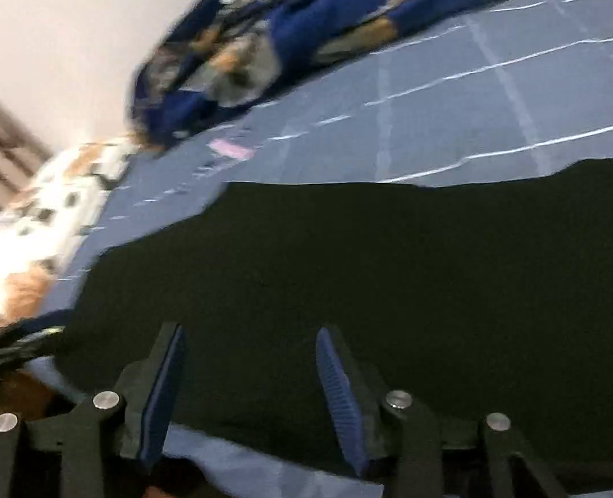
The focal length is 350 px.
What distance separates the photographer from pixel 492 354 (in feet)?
0.47

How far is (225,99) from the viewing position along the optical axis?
0.46m

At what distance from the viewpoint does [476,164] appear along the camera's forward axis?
0.22 metres

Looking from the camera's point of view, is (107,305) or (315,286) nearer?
(315,286)

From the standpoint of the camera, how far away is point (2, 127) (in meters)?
0.82

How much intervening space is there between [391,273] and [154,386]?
0.505 ft

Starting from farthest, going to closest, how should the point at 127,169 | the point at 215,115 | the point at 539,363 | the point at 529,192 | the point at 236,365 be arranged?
1. the point at 127,169
2. the point at 215,115
3. the point at 236,365
4. the point at 529,192
5. the point at 539,363

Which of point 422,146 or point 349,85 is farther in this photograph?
point 349,85

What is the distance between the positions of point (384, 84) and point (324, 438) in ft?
1.12

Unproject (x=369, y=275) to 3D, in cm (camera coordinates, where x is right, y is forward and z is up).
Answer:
(3.8, 21.2, -1.6)

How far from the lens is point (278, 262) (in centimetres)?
25.9

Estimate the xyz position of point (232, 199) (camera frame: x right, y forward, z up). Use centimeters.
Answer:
(-7.6, 35.5, 5.1)

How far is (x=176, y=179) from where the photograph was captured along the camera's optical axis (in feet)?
1.70

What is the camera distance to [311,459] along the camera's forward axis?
6.30 inches

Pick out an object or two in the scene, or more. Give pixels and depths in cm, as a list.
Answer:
- pants [422, 277]: 19.1 cm

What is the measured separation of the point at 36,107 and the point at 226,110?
808mm

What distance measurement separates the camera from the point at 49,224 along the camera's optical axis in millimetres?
653

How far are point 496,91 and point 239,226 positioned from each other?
0.26 meters
